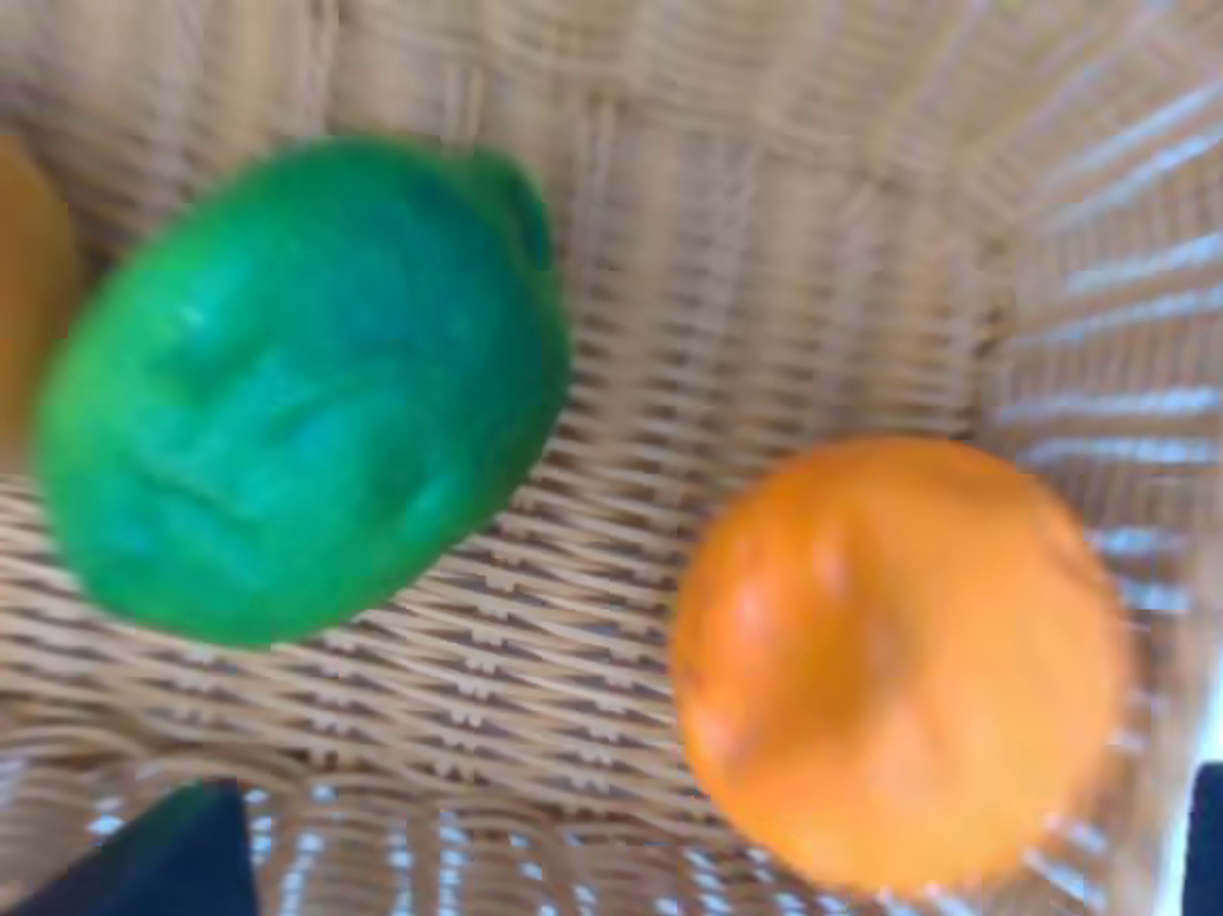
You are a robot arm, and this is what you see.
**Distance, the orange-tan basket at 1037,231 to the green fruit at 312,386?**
About 14.6 centimeters, straight-line.

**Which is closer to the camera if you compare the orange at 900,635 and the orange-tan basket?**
The nearer one is the orange.

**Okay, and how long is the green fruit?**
It measures roughly 9.9 centimeters.

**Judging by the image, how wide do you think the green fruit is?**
Somewhere near 5.9 centimeters.

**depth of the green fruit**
I'd say 17.3 centimeters.

